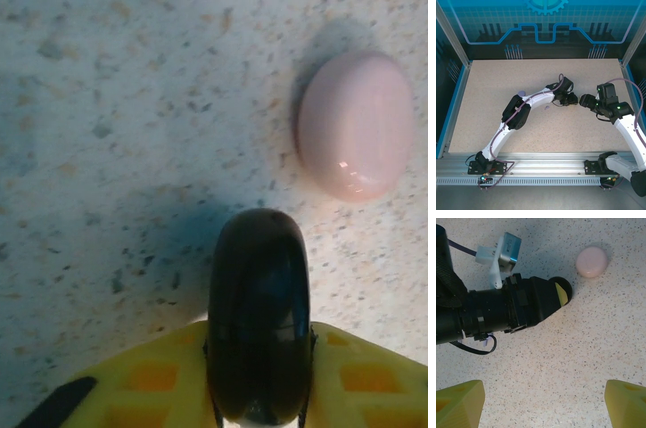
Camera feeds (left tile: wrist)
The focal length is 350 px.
Q1. How far above or below the gripper's pointing line does the black round charging case at pixel [258, 269] sit in the in-hand camera, in inches? Just the number. Use signs: + is up.
A1. +1.3

Q2. How far left or right should I steer the arm to line up with the closed pale pink case at pixel [354, 125], in inches? Just the number. Count right as positive.
A2. +1.1

